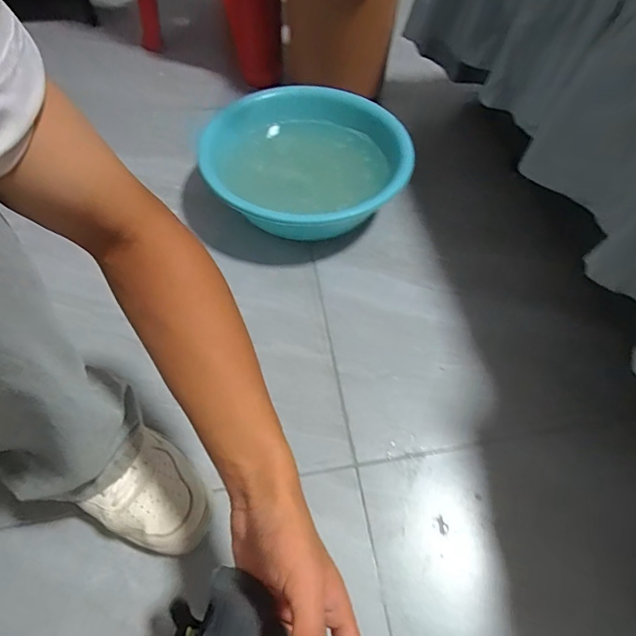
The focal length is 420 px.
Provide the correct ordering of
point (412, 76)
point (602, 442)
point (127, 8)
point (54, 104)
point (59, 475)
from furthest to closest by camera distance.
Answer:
point (127, 8) > point (412, 76) > point (602, 442) > point (59, 475) > point (54, 104)

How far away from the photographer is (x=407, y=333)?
637 millimetres

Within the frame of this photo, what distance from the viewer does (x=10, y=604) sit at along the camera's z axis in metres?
0.449

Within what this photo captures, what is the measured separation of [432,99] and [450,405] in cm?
81.5

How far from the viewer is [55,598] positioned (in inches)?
17.73

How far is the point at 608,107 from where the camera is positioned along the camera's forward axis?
52.5 cm

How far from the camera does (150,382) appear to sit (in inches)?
23.48

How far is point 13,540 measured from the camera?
0.483 m

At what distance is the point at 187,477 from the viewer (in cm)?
47.8

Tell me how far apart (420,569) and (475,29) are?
894 millimetres

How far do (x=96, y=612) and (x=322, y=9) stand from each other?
1.057 m

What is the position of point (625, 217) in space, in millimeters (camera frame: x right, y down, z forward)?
(374, -122, 500)

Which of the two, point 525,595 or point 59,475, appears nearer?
point 59,475

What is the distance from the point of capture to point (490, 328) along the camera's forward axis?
2.086ft

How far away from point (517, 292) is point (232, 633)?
583mm

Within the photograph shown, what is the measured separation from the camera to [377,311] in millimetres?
665

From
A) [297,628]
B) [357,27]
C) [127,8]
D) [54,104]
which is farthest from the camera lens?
[127,8]

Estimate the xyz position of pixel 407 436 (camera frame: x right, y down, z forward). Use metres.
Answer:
(0.120, 0.158, 0.550)

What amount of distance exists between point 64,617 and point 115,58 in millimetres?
1161

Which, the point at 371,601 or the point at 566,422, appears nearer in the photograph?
the point at 371,601

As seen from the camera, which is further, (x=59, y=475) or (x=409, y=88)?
(x=409, y=88)

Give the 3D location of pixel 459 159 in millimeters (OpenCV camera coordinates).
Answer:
(349, -389, 1031)

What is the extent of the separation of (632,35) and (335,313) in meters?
0.485
